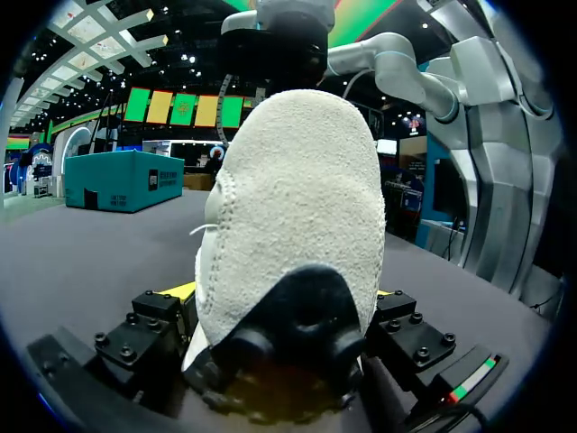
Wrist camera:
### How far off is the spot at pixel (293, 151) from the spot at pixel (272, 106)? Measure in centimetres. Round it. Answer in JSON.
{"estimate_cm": 2}

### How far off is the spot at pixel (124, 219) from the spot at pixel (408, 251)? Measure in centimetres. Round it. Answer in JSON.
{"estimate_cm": 55}

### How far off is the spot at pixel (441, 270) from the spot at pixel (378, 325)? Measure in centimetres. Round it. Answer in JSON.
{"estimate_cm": 26}

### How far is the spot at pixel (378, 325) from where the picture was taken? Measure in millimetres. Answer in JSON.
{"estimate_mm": 60}

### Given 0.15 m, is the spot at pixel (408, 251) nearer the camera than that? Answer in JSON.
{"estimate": false}

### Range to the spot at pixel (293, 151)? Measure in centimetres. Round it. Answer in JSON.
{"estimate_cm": 6}

